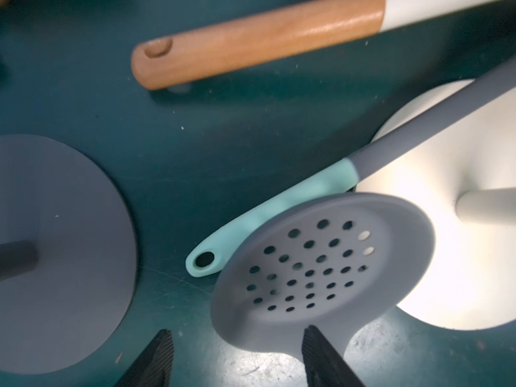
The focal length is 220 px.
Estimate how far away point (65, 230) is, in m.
0.137
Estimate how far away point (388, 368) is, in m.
0.140
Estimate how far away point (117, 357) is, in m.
0.142
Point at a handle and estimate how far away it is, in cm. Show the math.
Pixel: (335, 179)
Opposite edges: (186, 270), (353, 165)
Span in the image = √((353 − 186)² + (270 − 165)²) = 197 px
Real span ≈ 11.1 cm
Distance = focal length × real span / span in the image = 220 × 11.1 / 197 = 12.4 cm
